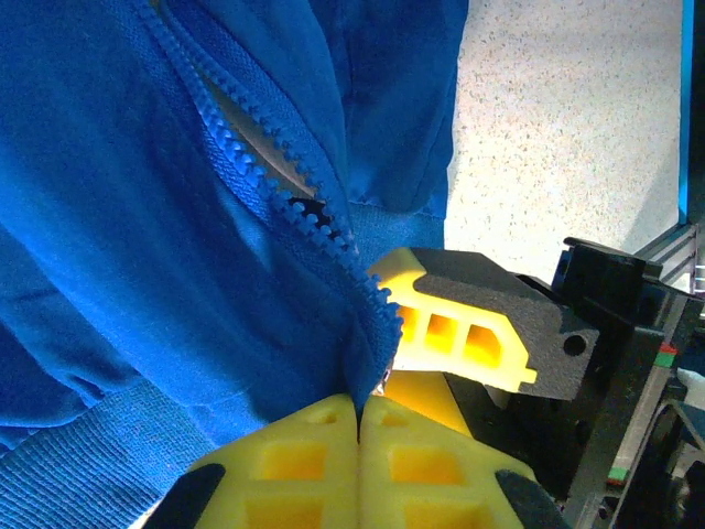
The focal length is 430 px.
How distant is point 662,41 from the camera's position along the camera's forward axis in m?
0.464

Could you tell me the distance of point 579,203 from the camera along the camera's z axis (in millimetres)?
386

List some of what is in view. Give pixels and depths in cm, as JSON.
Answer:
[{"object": "zipper teeth", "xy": [284, 197], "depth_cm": 8.3}]

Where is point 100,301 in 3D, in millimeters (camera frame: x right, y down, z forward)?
(-51, 8, 86)

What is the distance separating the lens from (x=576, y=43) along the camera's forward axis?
35.5cm

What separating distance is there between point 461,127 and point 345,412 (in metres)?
0.240

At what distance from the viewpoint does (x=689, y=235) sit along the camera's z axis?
583mm

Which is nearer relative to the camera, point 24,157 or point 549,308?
point 24,157

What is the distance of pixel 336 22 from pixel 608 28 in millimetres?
327

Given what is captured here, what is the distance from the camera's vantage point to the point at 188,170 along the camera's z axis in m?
0.090

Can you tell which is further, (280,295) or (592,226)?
(592,226)

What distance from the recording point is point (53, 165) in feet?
0.255

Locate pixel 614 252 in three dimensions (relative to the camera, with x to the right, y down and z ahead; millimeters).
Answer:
(81, -3, 131)

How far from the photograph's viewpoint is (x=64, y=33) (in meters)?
0.079

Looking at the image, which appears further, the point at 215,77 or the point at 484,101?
the point at 484,101

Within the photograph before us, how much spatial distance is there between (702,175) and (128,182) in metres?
0.714

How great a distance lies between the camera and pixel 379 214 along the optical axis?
0.690 feet

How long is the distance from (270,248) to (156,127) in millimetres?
34
